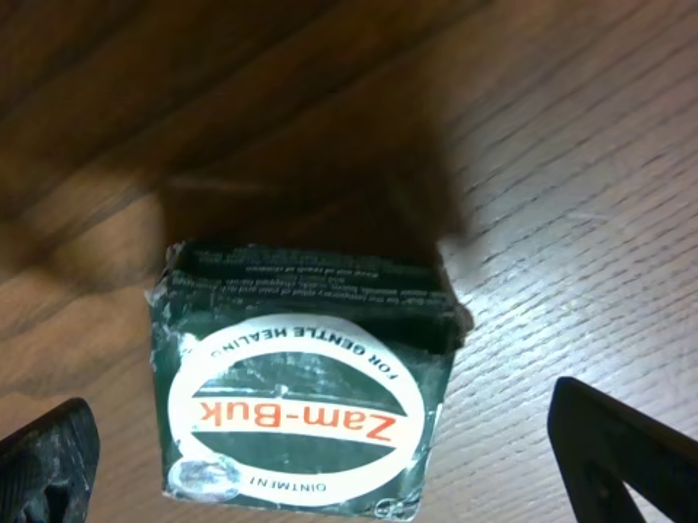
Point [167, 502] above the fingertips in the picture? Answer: No.
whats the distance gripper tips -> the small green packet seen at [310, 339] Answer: 19 millimeters.
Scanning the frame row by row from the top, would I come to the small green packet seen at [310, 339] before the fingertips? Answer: Yes.
